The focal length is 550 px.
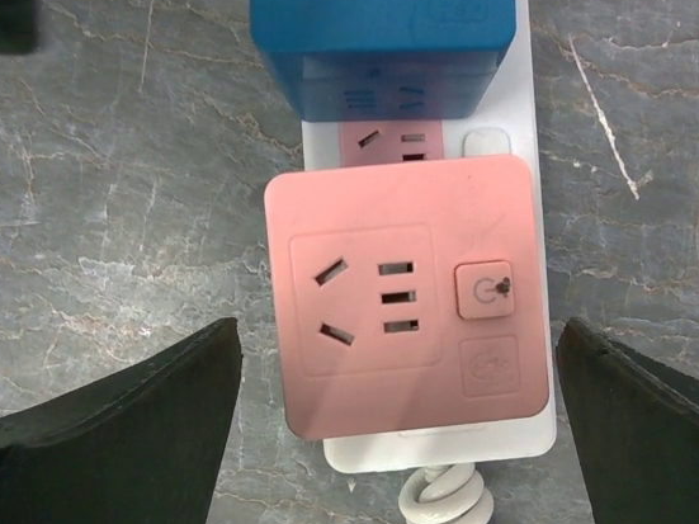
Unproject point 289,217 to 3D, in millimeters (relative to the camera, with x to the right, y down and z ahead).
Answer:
(-13, -10, 121)

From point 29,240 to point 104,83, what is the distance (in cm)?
6.4

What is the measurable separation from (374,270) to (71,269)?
0.143 metres

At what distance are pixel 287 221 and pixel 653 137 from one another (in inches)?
6.43

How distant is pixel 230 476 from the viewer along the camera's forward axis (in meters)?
0.211

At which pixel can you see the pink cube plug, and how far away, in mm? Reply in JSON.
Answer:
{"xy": [402, 297], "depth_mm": 120}

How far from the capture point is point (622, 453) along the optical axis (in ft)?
0.328

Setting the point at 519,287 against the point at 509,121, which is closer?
the point at 519,287

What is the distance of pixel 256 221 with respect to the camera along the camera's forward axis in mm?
211

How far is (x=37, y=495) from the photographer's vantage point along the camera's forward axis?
2.77 inches

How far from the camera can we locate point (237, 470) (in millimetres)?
211

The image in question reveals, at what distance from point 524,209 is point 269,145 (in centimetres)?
12.0

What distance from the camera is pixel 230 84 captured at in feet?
0.694

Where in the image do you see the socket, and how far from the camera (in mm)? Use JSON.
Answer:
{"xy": [440, 449], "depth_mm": 177}

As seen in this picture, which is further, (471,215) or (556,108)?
(556,108)

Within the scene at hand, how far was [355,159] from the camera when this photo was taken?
0.178 meters

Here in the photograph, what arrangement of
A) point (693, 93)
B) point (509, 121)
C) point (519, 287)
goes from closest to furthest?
1. point (519, 287)
2. point (509, 121)
3. point (693, 93)

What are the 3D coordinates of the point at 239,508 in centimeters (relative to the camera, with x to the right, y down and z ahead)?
(-4.1, 9.3, 21.1)

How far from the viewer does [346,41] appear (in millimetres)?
121
